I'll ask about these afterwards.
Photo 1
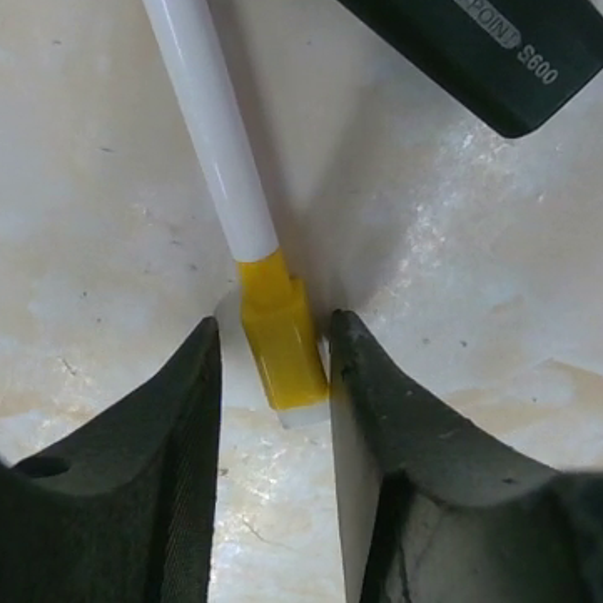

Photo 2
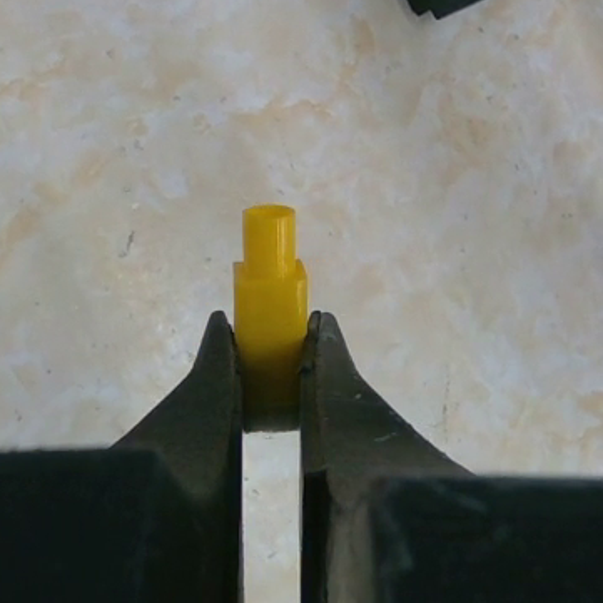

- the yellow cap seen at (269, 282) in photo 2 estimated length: 3.9 centimetres
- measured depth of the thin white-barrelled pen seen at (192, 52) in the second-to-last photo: 11.6 centimetres
